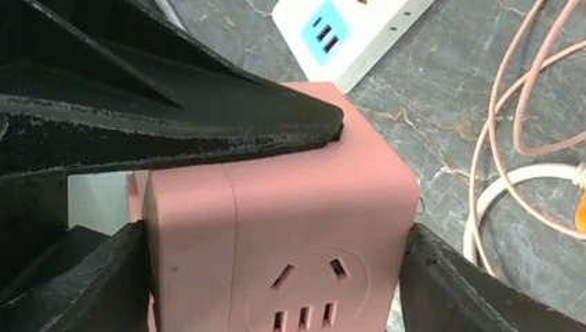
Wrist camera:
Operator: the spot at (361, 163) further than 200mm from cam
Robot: no
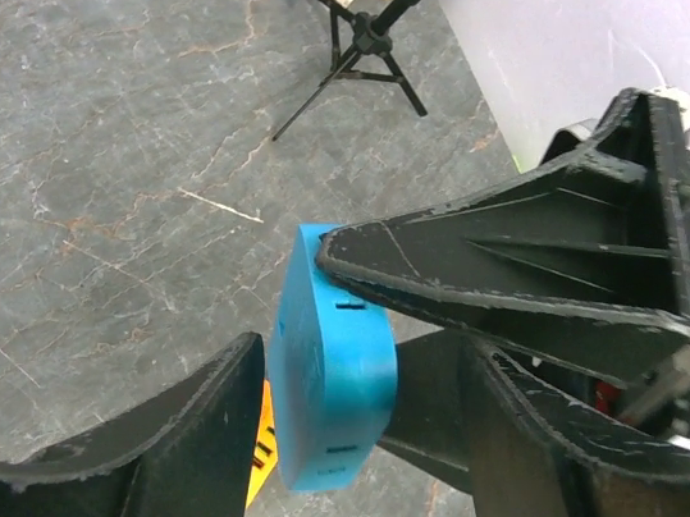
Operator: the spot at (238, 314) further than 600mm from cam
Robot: no
